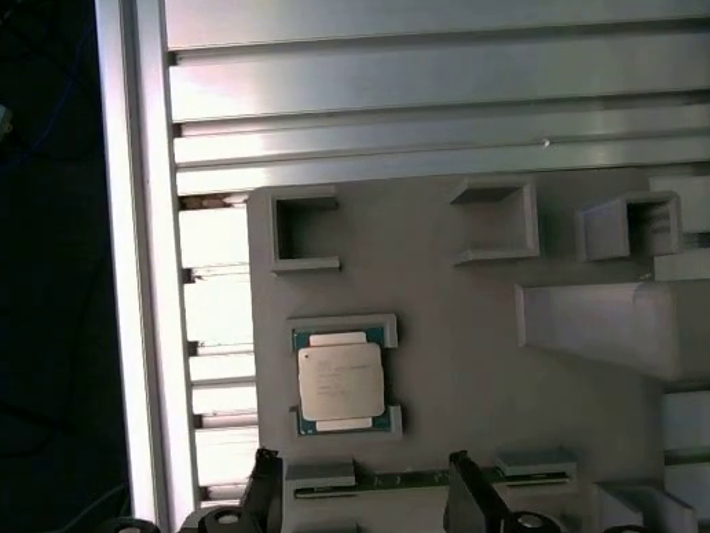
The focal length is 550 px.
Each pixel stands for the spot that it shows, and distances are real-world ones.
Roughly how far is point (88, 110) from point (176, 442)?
3.360 feet

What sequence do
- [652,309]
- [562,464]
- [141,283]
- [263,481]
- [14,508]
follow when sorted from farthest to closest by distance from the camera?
[14,508], [141,283], [562,464], [652,309], [263,481]

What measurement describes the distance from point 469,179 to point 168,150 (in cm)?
15.9

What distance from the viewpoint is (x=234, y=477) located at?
0.29 metres

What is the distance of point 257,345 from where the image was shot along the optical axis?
11.14 inches

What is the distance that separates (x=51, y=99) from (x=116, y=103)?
0.98m

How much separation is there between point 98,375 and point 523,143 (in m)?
1.02

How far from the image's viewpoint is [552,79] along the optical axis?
302 millimetres

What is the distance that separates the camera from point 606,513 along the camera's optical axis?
27.5cm

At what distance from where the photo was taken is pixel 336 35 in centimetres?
29.9

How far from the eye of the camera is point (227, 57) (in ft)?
0.98

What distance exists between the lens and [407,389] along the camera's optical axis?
0.28m

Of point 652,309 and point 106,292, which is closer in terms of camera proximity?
point 652,309

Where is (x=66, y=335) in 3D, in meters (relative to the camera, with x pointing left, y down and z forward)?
(0.582, 0.139, 1.070)

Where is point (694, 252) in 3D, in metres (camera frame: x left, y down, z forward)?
(-0.184, -0.007, 0.301)

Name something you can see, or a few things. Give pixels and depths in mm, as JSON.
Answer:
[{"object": "thin green board", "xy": [409, 477], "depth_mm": 276}, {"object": "grey fixture plate", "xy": [450, 311], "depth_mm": 288}, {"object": "cpu", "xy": [340, 382], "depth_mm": 269}]

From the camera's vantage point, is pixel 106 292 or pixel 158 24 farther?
pixel 106 292

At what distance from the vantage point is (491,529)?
111 millimetres
